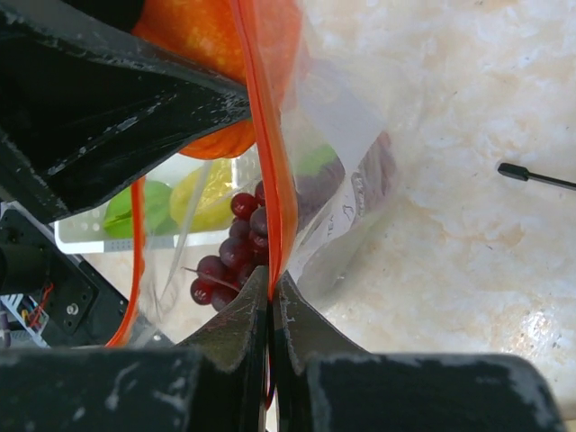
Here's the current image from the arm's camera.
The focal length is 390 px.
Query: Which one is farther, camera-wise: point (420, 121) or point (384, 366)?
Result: My answer is point (420, 121).
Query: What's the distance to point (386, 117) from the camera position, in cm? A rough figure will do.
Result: Maybe 36 cm.
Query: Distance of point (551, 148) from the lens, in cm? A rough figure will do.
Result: I'd estimate 31 cm.
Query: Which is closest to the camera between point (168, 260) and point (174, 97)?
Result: Point (174, 97) is closer.
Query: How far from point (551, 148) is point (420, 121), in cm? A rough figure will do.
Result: About 10 cm, straight-line.
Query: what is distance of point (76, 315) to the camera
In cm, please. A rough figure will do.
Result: That's 47 cm.
